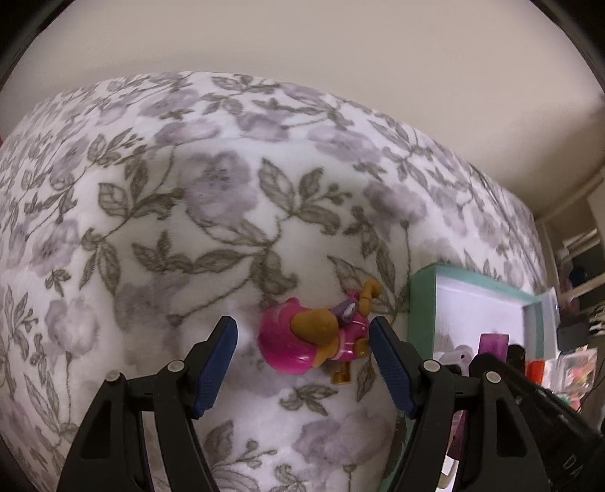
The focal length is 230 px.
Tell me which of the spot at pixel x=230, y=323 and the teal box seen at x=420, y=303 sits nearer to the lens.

The spot at pixel x=230, y=323

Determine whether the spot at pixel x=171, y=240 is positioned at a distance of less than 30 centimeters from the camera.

Yep

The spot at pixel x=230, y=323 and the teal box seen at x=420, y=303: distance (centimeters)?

12.6 centimeters

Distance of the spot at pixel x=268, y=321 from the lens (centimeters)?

11.5 centimeters

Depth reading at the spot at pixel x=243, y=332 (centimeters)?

13.3 centimeters

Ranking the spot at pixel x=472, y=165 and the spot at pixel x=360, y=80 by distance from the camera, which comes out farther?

The spot at pixel x=472, y=165

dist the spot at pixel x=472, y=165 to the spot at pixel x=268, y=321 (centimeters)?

38.8 centimeters

